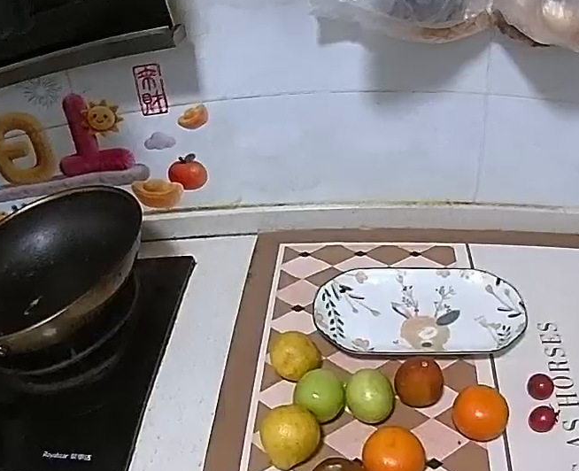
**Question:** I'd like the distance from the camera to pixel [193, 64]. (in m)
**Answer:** 0.719 m.

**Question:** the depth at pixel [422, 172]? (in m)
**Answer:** 0.790 m or so.

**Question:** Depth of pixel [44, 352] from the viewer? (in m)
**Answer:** 0.594 m.

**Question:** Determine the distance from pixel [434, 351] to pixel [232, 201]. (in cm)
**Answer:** About 40.2 cm apart.

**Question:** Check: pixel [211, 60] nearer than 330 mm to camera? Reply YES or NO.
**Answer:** NO

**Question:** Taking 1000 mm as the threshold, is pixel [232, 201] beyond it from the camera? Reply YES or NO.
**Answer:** NO

